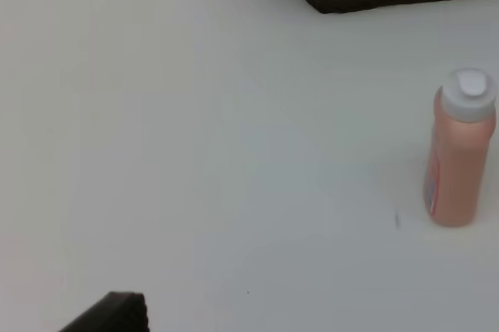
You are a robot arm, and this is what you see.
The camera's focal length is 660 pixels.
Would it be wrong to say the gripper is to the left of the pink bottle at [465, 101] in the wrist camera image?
no

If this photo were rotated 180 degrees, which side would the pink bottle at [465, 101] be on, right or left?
left

